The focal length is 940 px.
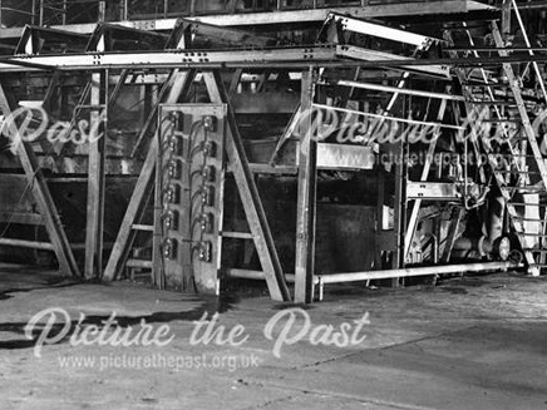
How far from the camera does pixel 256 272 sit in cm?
1197

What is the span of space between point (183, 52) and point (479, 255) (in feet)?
22.8

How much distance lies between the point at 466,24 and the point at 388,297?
5747 mm

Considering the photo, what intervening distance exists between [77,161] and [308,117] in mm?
4201

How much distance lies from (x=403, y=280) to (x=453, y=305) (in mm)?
2356

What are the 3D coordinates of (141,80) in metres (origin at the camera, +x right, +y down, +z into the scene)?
(-2.03, -1.91, 14.32)

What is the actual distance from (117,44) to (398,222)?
514cm

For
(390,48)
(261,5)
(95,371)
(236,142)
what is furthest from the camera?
(261,5)

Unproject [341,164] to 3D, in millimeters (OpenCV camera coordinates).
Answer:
(891, -535, 12538)

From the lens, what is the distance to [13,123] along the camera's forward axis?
1318 centimetres

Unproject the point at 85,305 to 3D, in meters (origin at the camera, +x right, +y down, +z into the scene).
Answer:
(-2.16, 1.15, 10.86)

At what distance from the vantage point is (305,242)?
38.4 ft

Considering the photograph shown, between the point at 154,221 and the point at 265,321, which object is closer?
the point at 265,321

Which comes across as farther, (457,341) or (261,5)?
(261,5)

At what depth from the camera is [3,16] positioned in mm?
24138

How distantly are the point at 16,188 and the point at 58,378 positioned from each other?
7309 millimetres

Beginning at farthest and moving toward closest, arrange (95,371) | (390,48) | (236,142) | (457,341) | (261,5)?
1. (261,5)
2. (390,48)
3. (236,142)
4. (457,341)
5. (95,371)

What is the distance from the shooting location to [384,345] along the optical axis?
9291 millimetres

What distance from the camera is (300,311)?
10999 mm

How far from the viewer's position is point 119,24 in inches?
532

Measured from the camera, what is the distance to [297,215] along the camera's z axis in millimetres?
11666

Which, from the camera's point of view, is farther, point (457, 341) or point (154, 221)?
point (154, 221)

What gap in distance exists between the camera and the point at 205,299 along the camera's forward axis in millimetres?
11699
